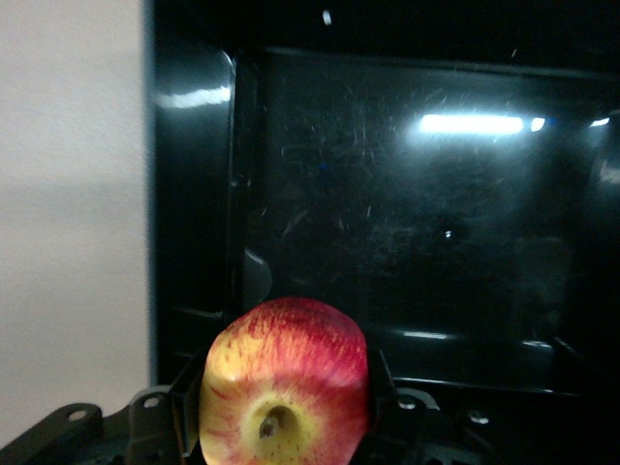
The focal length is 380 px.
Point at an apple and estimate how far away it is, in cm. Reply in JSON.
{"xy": [285, 387], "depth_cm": 12.1}
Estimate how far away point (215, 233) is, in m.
0.24
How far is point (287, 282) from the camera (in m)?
0.27
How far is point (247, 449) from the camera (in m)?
0.12
